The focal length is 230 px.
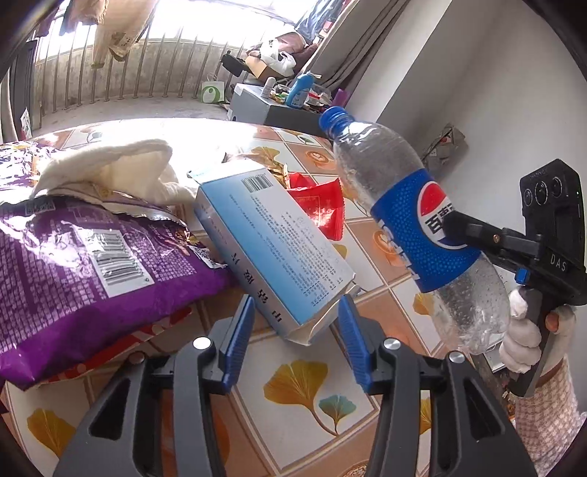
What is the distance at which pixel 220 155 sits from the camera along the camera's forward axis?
29.8 centimetres

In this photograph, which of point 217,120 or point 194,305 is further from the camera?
point 217,120

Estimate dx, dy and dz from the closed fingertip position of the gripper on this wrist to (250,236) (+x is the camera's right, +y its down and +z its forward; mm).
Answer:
(-30, -42, 30)

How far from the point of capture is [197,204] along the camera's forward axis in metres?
0.169

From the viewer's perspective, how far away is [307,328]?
0.489 ft

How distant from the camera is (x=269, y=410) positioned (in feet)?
0.429

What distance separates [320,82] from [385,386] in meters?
1.532

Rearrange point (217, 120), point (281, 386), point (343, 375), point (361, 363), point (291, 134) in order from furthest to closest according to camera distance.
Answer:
point (291, 134) → point (217, 120) → point (343, 375) → point (281, 386) → point (361, 363)

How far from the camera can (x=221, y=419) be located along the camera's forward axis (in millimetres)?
113

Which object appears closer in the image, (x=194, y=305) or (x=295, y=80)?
(x=194, y=305)

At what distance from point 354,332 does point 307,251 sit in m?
0.092

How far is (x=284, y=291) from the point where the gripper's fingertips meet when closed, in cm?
2.0

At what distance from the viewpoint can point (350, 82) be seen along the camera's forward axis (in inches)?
44.62

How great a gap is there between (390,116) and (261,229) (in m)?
1.342

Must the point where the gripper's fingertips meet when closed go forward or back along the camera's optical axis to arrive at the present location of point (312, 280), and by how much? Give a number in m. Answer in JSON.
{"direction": "forward", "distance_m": 0.030}

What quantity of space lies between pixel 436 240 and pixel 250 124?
0.406 meters

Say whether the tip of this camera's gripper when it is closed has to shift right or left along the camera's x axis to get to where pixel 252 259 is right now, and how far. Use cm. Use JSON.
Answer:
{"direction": "left", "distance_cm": 2.7}

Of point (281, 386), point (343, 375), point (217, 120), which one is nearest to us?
point (281, 386)

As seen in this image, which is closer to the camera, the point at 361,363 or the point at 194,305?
the point at 361,363

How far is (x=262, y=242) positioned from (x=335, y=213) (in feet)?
0.306

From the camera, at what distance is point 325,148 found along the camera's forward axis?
0.463 metres

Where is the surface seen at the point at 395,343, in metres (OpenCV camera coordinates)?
(0.039, 0.037, 0.074)

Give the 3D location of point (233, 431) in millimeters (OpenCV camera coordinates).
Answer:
(-40, 124, 110)

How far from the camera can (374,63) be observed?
97.3 cm

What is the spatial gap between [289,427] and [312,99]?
1.262 metres

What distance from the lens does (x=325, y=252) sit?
17.8 centimetres

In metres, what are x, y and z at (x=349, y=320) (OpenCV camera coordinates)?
(0.026, 0.034, 0.097)
